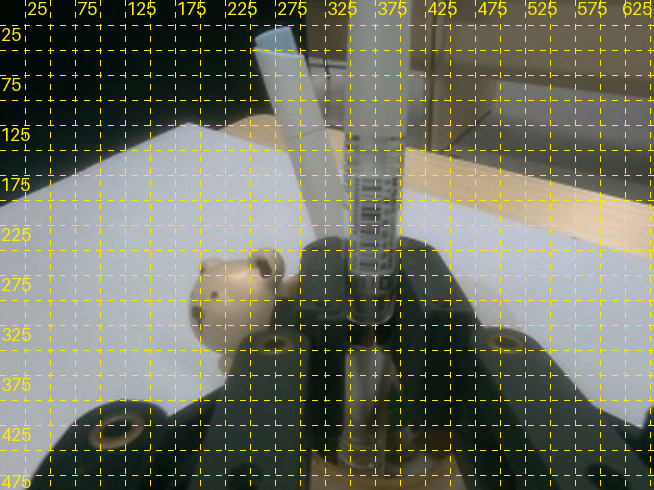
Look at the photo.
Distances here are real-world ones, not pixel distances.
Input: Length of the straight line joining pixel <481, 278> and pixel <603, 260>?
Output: roughly 7.2 centimetres
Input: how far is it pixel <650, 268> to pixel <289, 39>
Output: roughly 23.8 centimetres
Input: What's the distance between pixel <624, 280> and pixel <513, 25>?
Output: roughly 139.4 centimetres
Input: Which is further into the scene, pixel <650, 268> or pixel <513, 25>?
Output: pixel <513, 25>
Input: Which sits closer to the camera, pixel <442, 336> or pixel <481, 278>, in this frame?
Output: pixel <442, 336>
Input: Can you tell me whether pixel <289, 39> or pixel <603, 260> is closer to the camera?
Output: pixel <289, 39>
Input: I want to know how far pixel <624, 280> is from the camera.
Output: roughly 23.9 centimetres
